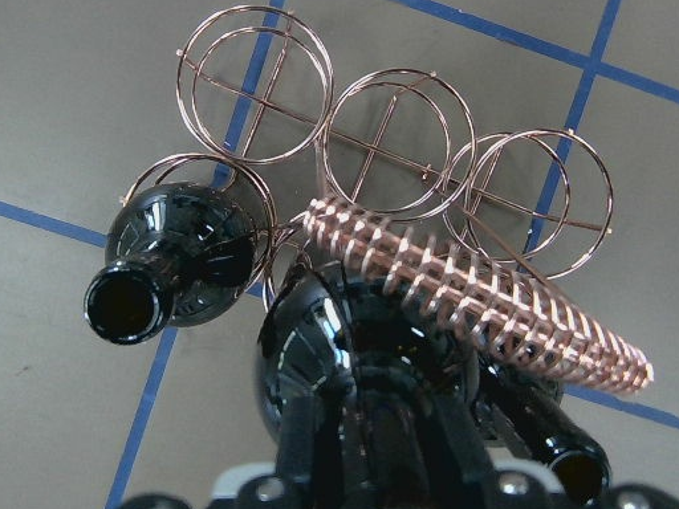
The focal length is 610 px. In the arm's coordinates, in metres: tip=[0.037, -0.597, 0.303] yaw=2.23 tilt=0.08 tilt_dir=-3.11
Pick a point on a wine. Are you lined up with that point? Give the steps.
Wine: pixel (324, 339)
Where the gripper would land: (374, 434)
Gap right in the image ≈ -0.012 m
Gap up in the image ≈ 0.018 m
Image right, in the arm's axes = (cos(yaw), sin(yaw)) = (cos(2.23), sin(2.23)) = (-0.612, 0.790)
Image up, in the arm's axes = (-sin(yaw), cos(yaw)) = (-0.790, -0.612)
Move = gap right * image right + gap up * image up = -0.012 * (-0.612, 0.790) + 0.018 * (-0.790, -0.612) = (-0.007, -0.020) m
New position = tip + move = (0.037, -0.597) + (-0.007, -0.020) = (0.030, -0.617) m
Length of the move = sqrt((-0.007)^2 + (-0.020)^2) = 0.021 m
Lined up (within 0.02 m)? 0.021 >= 0.02, so no
